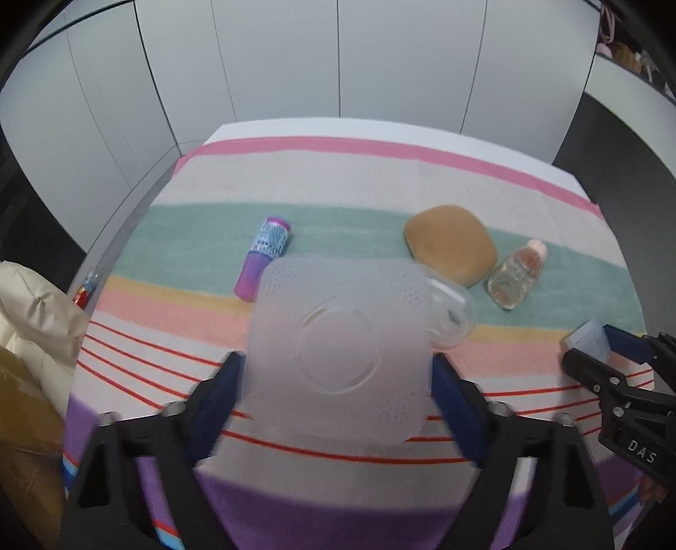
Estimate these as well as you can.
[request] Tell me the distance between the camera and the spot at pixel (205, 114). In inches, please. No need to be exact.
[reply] About 35in.
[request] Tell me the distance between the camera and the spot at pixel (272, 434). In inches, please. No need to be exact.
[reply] About 4in.
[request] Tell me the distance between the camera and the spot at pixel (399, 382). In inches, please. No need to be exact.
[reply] About 4in.
